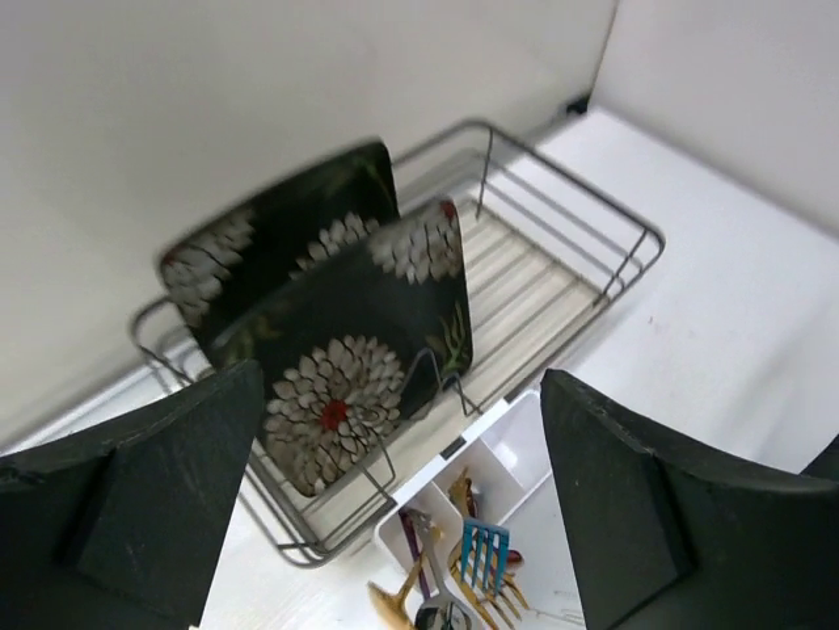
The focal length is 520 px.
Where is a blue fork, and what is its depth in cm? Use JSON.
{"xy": [490, 538], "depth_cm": 26.2}
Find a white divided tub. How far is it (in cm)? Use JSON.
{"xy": [502, 449], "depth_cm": 36.2}
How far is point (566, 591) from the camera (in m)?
0.43
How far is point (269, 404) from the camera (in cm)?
34.6
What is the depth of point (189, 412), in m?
0.11
